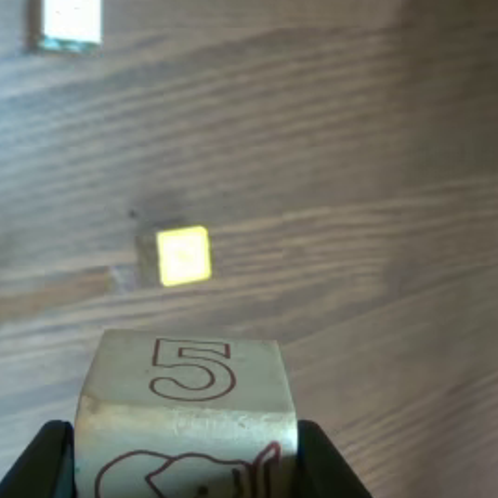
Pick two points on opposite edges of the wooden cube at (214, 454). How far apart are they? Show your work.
Real size ~ 3.0 cm
Edge pixels: (75, 454), (294, 454)
Size in the image = 294 - 75 = 219 px
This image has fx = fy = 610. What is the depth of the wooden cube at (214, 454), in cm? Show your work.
Distance from the camera = focal length * real size / size in the image = 610 * 3.0 / 219 = 8.4 cm
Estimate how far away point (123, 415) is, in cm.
8.3
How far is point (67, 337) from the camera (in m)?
0.355
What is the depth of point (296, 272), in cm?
41.3
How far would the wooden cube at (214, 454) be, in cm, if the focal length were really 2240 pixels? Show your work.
Distance from the camera = focal length * real size / size in the image = 2240 * 3.0 / 219 = 30.7 cm
